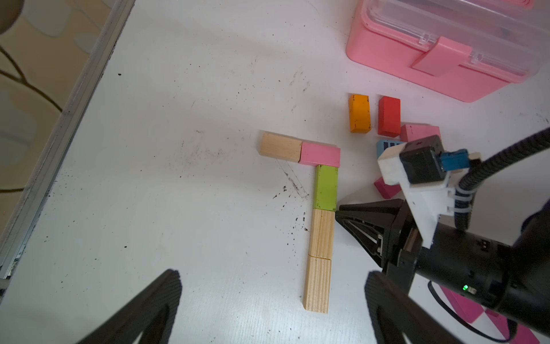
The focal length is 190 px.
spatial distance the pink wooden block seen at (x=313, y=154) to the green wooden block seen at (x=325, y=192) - 5.4 centimeters
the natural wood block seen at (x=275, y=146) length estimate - 5.8 centimeters
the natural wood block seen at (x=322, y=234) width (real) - 3.1 centimeters
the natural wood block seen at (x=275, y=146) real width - 3.2 centimeters
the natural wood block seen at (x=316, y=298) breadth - 3.1 centimeters
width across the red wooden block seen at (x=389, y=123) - 3.5 centimeters
